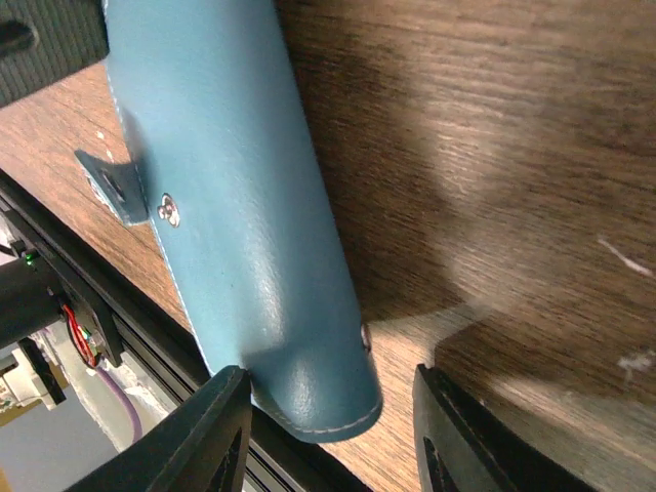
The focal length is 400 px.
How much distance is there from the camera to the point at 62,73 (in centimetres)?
9.7

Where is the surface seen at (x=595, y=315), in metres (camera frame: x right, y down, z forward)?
(0.044, 0.011, 0.064)

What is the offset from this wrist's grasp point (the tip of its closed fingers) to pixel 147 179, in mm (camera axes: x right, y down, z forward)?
(-49, -52, 10)

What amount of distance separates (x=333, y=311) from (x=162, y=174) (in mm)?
53

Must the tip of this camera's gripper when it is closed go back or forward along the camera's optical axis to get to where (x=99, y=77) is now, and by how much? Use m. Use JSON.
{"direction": "forward", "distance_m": 0.049}

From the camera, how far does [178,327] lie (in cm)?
23.5

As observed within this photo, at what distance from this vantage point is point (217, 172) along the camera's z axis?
7.8 centimetres

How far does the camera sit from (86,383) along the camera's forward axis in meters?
0.586

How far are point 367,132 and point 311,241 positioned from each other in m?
0.024

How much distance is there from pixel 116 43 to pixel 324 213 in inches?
2.58

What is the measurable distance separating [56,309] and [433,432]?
35.3 cm

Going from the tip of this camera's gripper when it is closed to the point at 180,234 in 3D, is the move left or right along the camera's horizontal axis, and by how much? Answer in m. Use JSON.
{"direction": "left", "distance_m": 0.038}

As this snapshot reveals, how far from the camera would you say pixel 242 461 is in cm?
9.1

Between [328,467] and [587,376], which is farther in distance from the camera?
[328,467]

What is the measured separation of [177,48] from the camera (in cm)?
7.5

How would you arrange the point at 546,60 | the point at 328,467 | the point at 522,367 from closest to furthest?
1. the point at 546,60
2. the point at 522,367
3. the point at 328,467

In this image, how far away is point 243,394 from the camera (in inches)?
3.51

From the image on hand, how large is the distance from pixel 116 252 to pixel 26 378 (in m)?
1.241

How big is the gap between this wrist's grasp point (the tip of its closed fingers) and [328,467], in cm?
11.0

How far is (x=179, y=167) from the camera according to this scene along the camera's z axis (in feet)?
0.288

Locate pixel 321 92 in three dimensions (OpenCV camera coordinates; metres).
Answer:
(-0.001, -0.031, 0.082)

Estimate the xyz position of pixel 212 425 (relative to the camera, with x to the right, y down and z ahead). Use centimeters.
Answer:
(-2.0, 3.2, 7.0)

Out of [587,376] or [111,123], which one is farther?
[111,123]

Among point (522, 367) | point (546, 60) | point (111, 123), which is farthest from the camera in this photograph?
point (111, 123)

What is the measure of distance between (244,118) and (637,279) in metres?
0.069

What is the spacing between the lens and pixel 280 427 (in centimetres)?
19.8

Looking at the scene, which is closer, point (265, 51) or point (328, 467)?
point (265, 51)
